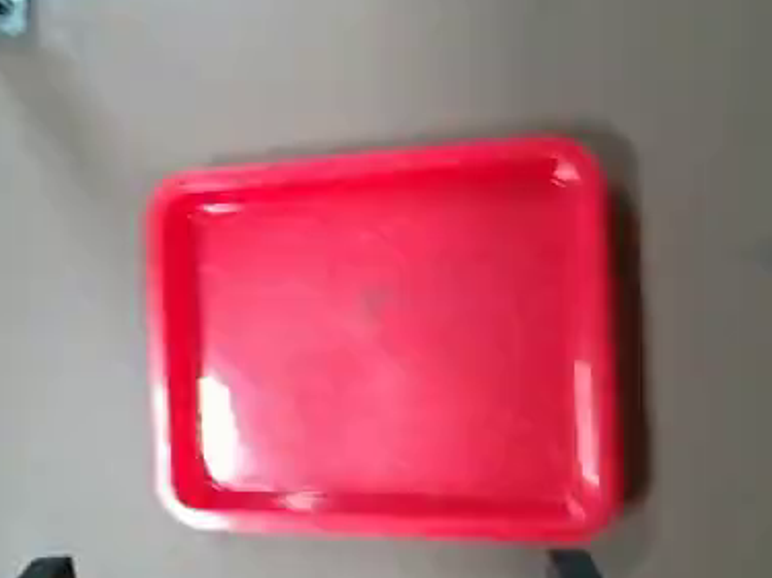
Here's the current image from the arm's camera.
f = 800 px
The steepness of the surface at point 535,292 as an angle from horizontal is 1°.
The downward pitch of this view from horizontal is 74°.
